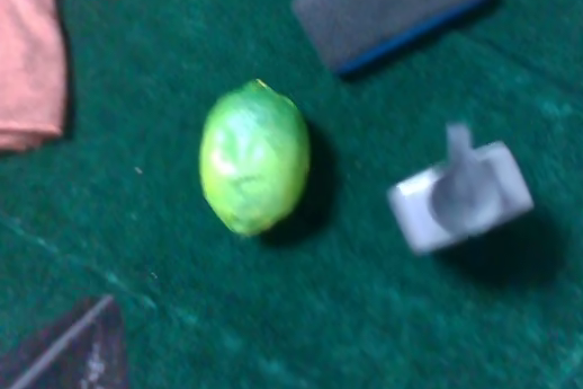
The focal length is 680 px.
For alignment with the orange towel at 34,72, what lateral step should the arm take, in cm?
Probably 20.8 cm to the left.
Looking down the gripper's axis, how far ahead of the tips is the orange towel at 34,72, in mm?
326 mm ahead.
